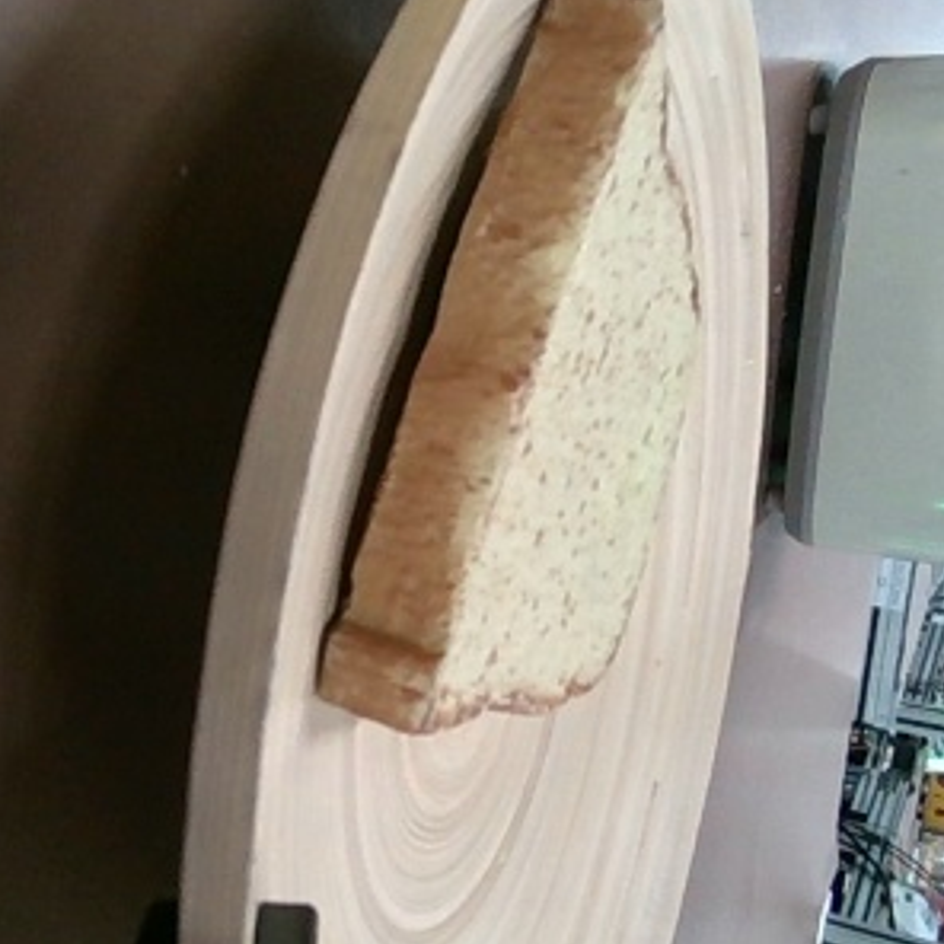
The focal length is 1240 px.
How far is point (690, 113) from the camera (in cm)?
25.2
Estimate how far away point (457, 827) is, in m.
0.26
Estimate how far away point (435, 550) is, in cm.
16.5
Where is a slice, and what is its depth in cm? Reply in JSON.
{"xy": [502, 556], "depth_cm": 17.9}
